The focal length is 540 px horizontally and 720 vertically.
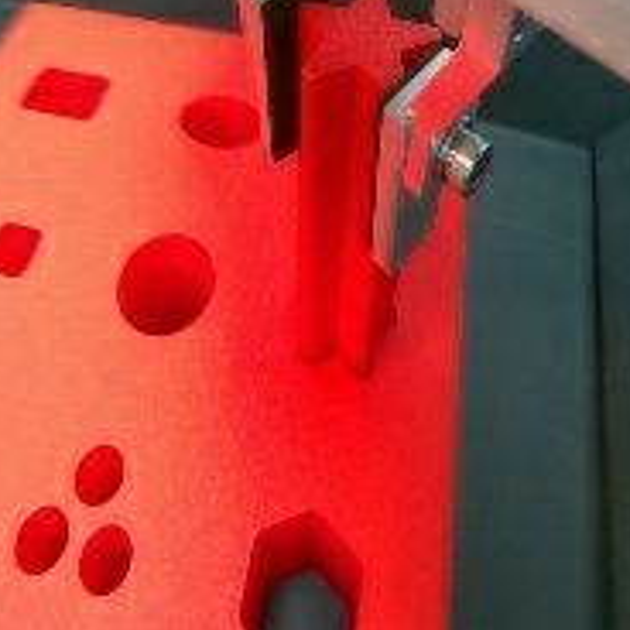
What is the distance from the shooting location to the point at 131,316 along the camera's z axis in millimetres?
201

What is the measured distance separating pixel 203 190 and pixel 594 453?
0.596ft

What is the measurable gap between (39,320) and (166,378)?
0.051 metres

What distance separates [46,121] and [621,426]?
26.3cm

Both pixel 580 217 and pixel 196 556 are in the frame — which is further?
pixel 580 217

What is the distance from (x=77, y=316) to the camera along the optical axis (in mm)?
189

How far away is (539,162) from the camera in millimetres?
297

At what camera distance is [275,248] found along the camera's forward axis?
8.00 inches

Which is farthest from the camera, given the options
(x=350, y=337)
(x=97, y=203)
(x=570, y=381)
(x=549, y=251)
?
(x=549, y=251)

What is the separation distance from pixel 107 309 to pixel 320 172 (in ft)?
0.320

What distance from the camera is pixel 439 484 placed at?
16.5cm

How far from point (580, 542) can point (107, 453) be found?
17.6 centimetres

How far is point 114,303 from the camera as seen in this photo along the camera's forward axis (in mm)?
192

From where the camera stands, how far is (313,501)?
0.532 feet

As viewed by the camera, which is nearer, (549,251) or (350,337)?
(350,337)

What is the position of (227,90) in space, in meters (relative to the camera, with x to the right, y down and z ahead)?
(-0.040, -0.077, 0.242)

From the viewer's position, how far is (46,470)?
0.541 ft

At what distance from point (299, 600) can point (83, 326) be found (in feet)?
0.346

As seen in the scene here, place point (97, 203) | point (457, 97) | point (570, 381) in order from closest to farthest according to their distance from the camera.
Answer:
point (457, 97)
point (97, 203)
point (570, 381)

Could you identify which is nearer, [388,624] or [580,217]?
[388,624]

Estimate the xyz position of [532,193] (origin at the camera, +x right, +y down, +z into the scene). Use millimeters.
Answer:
(118, -50, 287)

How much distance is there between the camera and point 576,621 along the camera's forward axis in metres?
0.196

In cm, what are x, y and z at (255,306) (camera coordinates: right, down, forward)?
(-2.1, -0.2, 19.2)
